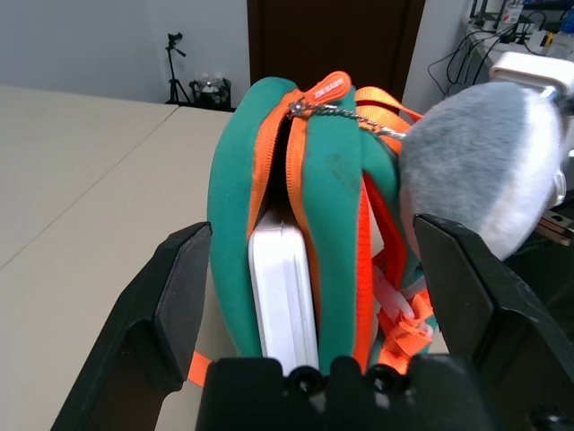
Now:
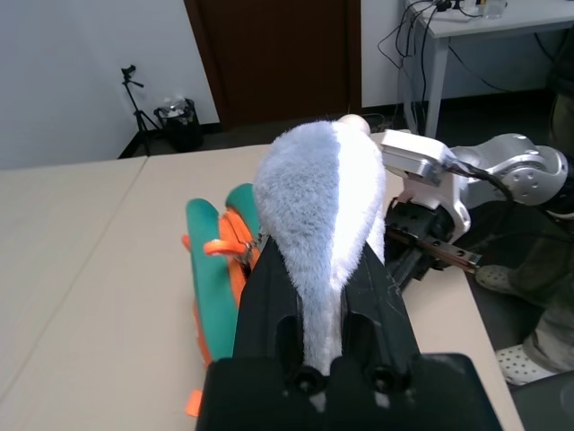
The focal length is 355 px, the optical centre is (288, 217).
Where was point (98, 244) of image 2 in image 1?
[110, 173]
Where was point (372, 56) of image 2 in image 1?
[419, 77]
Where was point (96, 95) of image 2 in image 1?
[137, 54]
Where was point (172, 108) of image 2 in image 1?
[208, 84]
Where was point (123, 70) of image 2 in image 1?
[169, 35]
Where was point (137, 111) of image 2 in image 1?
[173, 80]
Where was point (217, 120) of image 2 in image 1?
hidden
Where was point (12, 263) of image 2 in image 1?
[14, 171]
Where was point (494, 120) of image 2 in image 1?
hidden
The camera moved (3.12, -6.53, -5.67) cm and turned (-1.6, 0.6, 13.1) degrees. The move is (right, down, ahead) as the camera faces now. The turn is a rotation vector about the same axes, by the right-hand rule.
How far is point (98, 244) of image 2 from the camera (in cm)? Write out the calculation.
In image 1: (110, 173)
Lens distortion: small
Corrected for the turn = (110, 173) rotated by (1.6, -0.6, -13.1) degrees = (98, 205)
Shift in y = 205 - 244 = -39 px
Pixels from centre = 205 - 217 = -12 px
Depth = (focal length * move down - pixels from centre * move ahead) / shift = (355 * (-6.53) - (-12) * (-5.67)) / (-39) = (-2318.15 - 68.04) / (-39) = -2386.19 / (-39) = 61.2 cm
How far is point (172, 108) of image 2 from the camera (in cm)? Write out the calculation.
In image 1: (208, 84)
Lens distortion: small
Corrected for the turn = (208, 84) rotated by (1.6, -0.6, -13.1) degrees = (174, 95)
Shift in y = 95 - 108 = -13 px
Pixels from centre = 95 - 217 = -122 px
Depth = (focal length * move down - pixels from centre * move ahead) / shift = (355 * (-6.53) - (-122) * (-5.67)) / (-13) = (-2318.15 - 691.74) / (-13) = -3009.89 / (-13) = 231.5 cm
